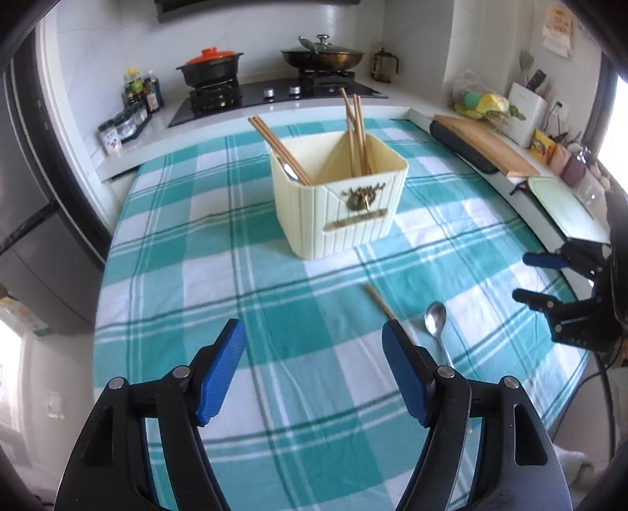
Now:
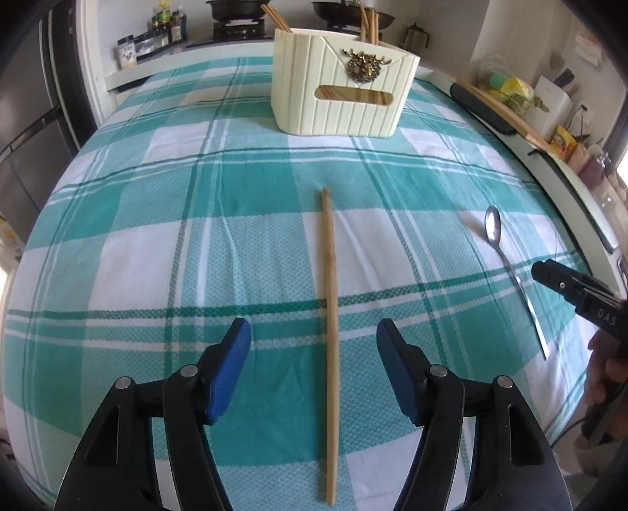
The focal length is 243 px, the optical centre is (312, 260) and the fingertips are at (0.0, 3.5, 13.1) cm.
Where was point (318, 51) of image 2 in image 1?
[322, 199]
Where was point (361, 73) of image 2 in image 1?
[360, 204]
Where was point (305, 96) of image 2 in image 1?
[315, 234]
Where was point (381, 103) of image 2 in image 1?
[378, 217]
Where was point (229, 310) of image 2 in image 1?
[306, 424]
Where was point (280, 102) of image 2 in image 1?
[292, 233]
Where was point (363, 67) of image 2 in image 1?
[361, 199]
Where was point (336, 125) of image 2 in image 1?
[342, 244]
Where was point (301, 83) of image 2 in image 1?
[310, 225]
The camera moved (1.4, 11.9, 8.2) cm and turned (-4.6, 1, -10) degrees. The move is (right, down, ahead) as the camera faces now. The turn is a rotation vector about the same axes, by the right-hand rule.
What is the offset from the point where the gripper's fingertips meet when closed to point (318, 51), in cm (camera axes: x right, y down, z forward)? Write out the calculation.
In image 1: (322, 199)
Lens distortion: too large to triangulate
Estimated depth ≈ 17.1 cm
Right of the camera ≈ 0.7 cm
Down from the camera ≈ -20.3 cm
Offset = (right, down, depth) - fingertips = (0.7, -20.3, 17.1) - (0.0, 3.5, 13.1) = (0.7, -23.8, 4.0) cm
Is that point where the fingertips would close? no
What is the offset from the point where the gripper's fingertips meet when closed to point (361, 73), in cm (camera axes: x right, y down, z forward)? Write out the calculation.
In image 1: (360, 204)
Lens distortion: too large to triangulate
Estimated depth ≈ 19.8 cm
Right of the camera ≈ 5.3 cm
Down from the camera ≈ -19.8 cm
Offset = (right, down, depth) - fingertips = (5.3, -19.8, 19.8) - (0.0, 3.5, 13.1) = (5.3, -23.3, 6.7) cm
Is that point where the fingertips would close? no
